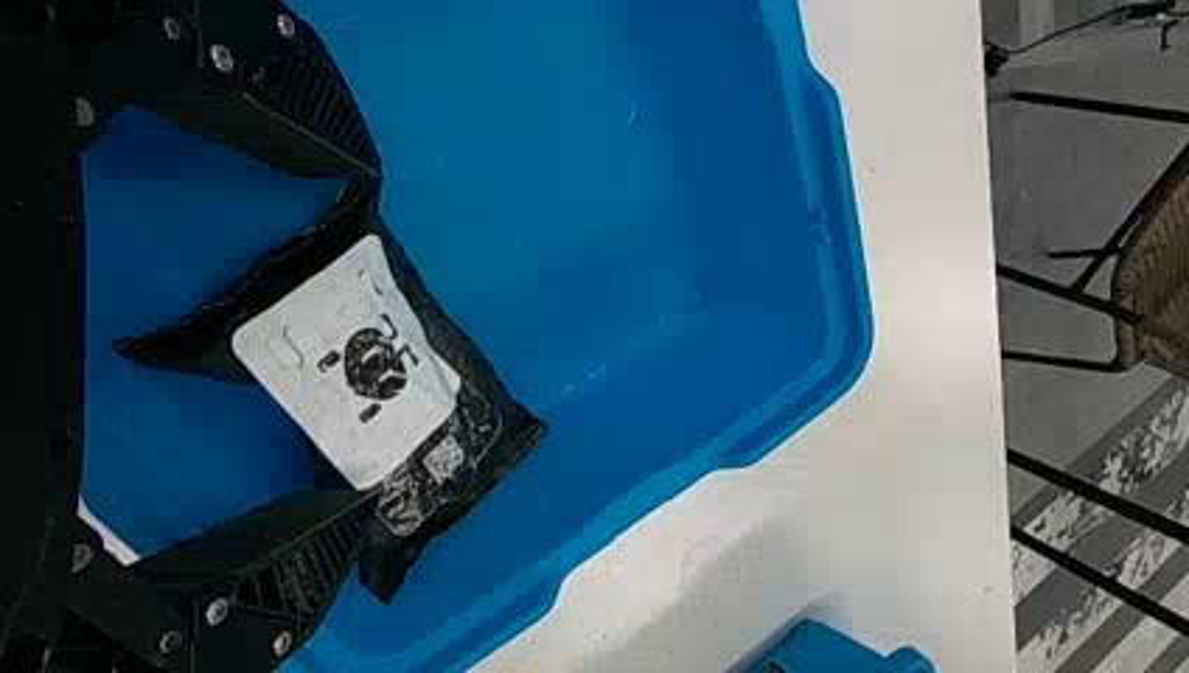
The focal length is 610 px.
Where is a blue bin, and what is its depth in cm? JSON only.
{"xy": [609, 133], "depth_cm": 24.9}
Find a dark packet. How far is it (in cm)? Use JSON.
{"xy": [329, 329], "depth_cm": 17.5}
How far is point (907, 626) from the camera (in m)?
0.489
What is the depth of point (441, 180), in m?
0.222
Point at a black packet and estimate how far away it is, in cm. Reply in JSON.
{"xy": [492, 427], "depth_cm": 22.7}
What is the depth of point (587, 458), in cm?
24.2
